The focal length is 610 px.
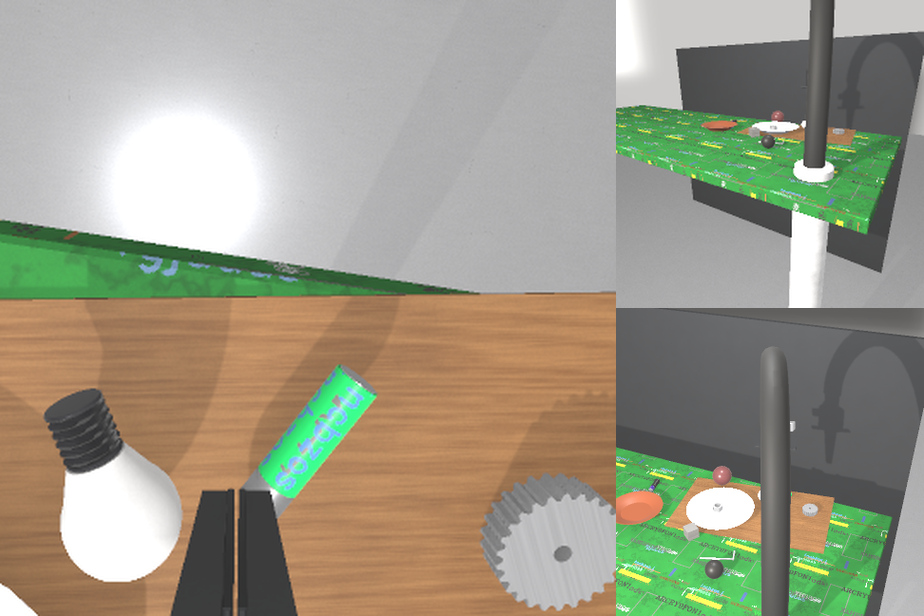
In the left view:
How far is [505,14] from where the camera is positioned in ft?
3.486

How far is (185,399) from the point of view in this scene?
182 millimetres

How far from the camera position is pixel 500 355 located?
0.636 feet

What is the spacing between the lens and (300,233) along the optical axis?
1.103m

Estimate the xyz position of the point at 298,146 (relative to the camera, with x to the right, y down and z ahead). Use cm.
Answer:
(-1.8, -28.0, 106.4)

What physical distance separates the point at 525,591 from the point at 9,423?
169 millimetres

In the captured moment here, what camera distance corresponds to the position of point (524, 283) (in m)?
1.192

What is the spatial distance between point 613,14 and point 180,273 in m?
1.172

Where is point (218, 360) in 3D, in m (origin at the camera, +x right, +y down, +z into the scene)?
(-0.027, 0.015, 0.181)

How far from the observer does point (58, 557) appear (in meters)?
0.190

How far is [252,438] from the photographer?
0.189m

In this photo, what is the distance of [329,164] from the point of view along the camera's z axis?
108.0cm

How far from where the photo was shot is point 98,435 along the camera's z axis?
0.157 m

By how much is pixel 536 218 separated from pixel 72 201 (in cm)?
83.0

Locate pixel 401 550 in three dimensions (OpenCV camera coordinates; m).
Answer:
(0.030, 0.080, 0.207)
